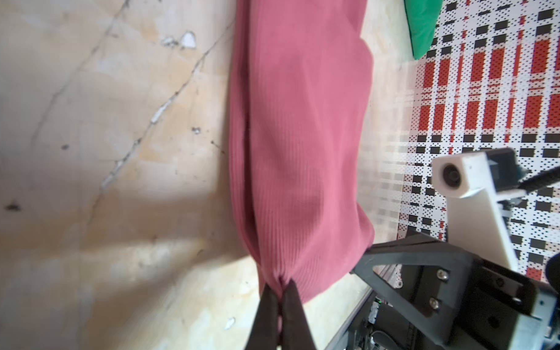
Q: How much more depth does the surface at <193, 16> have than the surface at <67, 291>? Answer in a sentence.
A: I'd say 0.9 in.
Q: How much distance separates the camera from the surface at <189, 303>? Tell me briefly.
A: 4.0 in.
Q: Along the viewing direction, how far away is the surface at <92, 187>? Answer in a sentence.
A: I'd estimate 2.7 in.
